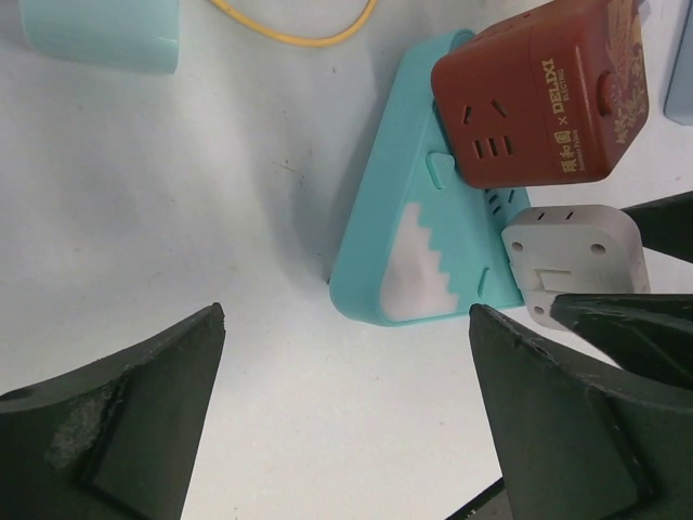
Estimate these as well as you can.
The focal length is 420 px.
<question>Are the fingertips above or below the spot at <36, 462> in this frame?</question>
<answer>Above.</answer>
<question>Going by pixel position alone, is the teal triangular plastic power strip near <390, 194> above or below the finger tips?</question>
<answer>Above.</answer>
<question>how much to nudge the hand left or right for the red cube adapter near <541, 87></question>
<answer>Right: 0.066 meters.</answer>
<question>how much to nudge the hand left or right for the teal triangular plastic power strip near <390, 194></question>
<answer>Right: 0.018 meters.</answer>
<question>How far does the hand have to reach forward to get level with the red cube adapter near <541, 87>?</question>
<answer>Around 0.054 meters.</answer>
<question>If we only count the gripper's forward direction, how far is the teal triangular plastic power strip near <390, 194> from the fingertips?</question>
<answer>Around 0.050 meters.</answer>
